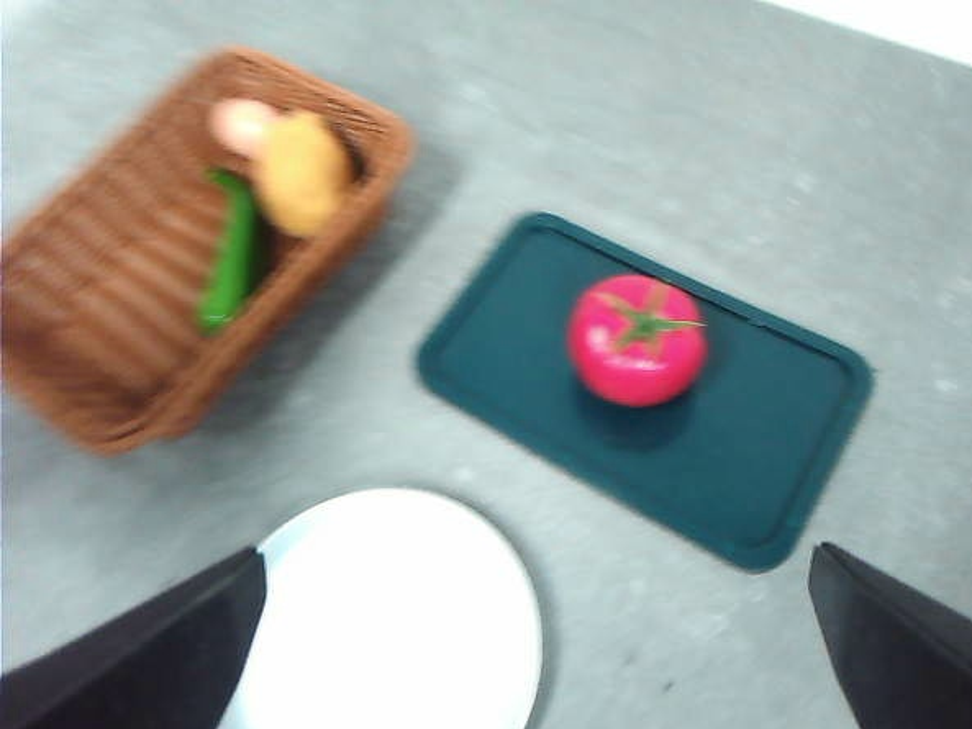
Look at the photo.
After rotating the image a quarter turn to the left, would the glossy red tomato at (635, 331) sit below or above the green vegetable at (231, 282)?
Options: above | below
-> above
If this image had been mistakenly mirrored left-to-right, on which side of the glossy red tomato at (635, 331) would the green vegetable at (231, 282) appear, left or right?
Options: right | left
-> right
